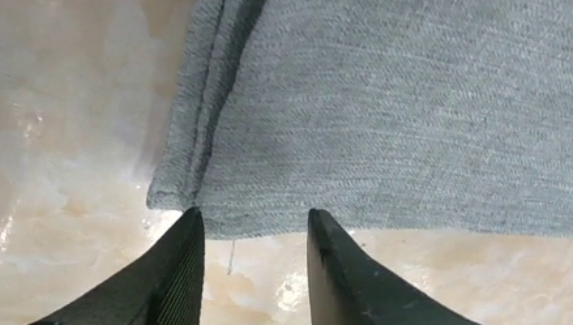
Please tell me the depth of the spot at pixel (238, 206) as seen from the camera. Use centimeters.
about 17.8 centimeters
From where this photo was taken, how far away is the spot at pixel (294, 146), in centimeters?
about 16.6 centimeters
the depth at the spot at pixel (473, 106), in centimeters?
about 17.1 centimeters
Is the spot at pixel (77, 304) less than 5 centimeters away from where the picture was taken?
nope
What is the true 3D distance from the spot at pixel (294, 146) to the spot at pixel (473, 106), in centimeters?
about 5.5 centimeters
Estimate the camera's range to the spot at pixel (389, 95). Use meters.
about 0.161 meters
